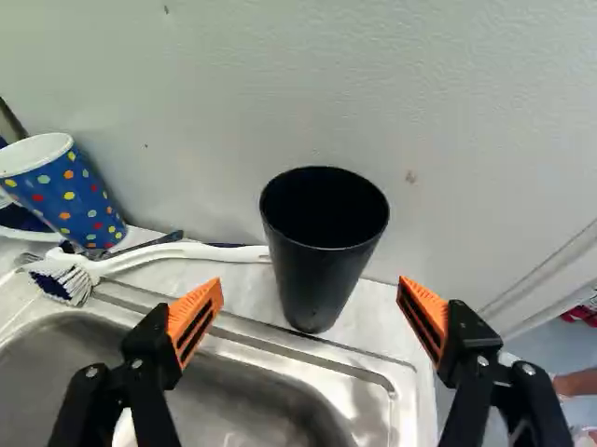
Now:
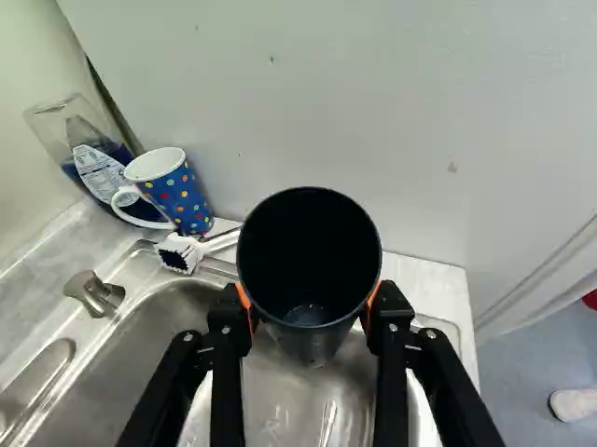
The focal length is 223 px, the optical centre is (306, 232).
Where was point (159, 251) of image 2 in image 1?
[31, 274]
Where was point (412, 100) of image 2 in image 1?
[361, 82]
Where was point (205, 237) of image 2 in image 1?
[109, 253]
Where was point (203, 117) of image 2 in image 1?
[91, 92]
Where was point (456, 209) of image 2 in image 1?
[415, 228]
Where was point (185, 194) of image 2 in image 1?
[70, 195]
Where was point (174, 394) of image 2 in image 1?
on the gripper
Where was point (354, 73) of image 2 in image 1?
[281, 36]
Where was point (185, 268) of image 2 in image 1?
[68, 298]
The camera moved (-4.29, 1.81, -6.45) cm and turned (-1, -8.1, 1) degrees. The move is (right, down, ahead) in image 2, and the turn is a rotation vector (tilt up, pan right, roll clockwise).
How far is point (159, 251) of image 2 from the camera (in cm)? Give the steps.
Same point in image 1: (31, 274)
Lens distortion: too large to triangulate
Depth ≈ 34.6 cm
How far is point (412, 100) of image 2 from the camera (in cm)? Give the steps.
Same point in image 1: (361, 82)
Lens distortion: small
With the camera's turn undone = (361, 82) rotated by (1, 8.1, -1) degrees = (394, 68)
Shift in y = 68 − 100 = -32 px
Pixels from centre = 68 − 232 = -164 px
Depth = (focal length × move down − pixels from centre × move ahead) / shift = (223 × 1.81 − (-164) × (-6.45)) / (-32) = (403.63 − 1057.8) / (-32) = -654.17 / (-32) = 20.4 cm
